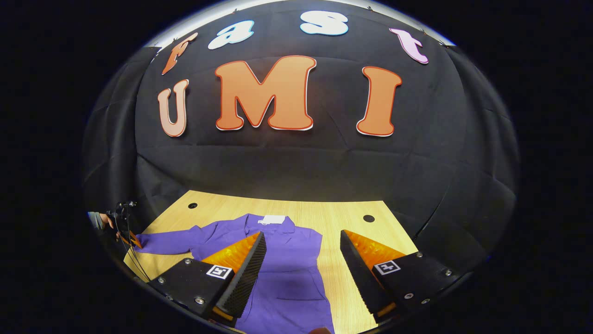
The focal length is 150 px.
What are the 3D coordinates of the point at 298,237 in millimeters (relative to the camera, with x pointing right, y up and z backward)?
(3, -261, -482)

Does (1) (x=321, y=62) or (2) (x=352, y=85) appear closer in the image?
(1) (x=321, y=62)

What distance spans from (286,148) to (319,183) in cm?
22.9

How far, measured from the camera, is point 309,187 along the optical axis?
0.67 meters

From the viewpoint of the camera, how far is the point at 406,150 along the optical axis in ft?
1.66

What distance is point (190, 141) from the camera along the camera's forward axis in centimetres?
53.5

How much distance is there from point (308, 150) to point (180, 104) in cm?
60.6

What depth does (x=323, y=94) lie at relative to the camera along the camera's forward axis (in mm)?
412

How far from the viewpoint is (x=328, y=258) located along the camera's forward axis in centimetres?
39.3

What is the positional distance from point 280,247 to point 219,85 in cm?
67.2

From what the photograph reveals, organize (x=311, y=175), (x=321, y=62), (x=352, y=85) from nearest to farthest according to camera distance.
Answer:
(x=321, y=62)
(x=352, y=85)
(x=311, y=175)

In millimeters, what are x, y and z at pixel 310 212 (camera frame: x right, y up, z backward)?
(58, -205, -643)

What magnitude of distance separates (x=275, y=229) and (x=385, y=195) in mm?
576

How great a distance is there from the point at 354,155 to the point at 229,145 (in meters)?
0.50

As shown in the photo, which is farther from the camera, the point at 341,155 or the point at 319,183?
the point at 319,183

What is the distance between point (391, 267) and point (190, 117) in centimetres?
72.7

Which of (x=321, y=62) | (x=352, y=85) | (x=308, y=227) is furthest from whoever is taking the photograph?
(x=308, y=227)

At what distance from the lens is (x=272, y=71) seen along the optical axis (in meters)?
0.37

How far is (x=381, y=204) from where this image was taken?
27.53 inches

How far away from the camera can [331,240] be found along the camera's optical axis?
47.4cm

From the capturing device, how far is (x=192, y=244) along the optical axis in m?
0.37

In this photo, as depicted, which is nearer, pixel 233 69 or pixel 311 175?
pixel 233 69

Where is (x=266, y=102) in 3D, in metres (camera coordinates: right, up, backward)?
(-0.100, 0.257, -0.435)
